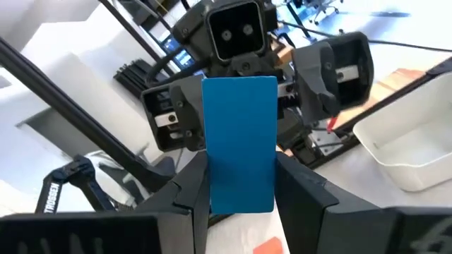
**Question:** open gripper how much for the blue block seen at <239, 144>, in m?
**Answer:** 0.028 meters

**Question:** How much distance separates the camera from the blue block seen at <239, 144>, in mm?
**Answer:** 91 millimeters

